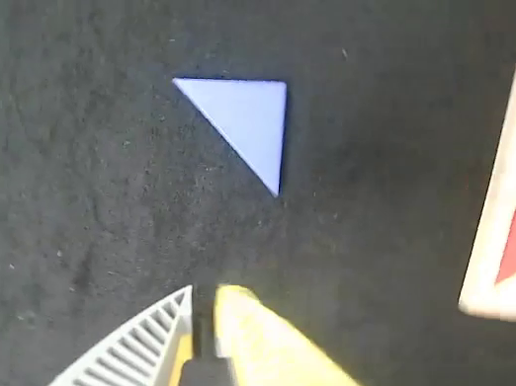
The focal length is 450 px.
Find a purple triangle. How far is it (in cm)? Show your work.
Position in the image: (247, 120)
Endpoints: (223, 138), (286, 83)
Size in the image = √((286 - 223)² + (138 - 83)²) = 84 px
True size ≈ 3.6 cm
Distance from the camera = focal length · true size / size in the image = 450 · 3.6 / 84 = 19.3 cm
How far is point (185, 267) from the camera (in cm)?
22.0
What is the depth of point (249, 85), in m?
0.198
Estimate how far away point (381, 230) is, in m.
0.213
